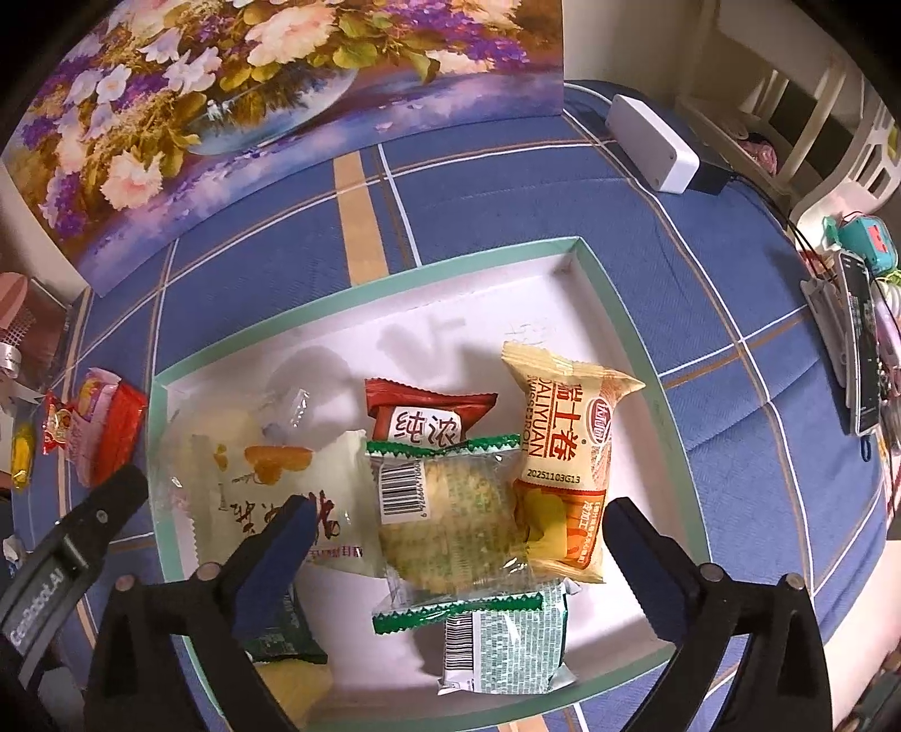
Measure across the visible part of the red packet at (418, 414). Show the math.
Real size ~ 5.1 cm
Opposite edges: (367, 408), (476, 422)
Size in the image = sqrt((476 - 367)**2 + (422 - 408)**2) = 110 px
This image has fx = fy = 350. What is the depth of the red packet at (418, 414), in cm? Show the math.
Depth = focal length * real size / size in the image = 350 * 5.1 / 110 = 16.2 cm
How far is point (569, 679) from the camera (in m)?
0.117
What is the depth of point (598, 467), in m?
0.125
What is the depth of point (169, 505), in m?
0.155
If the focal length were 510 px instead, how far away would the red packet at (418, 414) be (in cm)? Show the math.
Depth = focal length * real size / size in the image = 510 * 5.1 / 110 = 23.6 cm
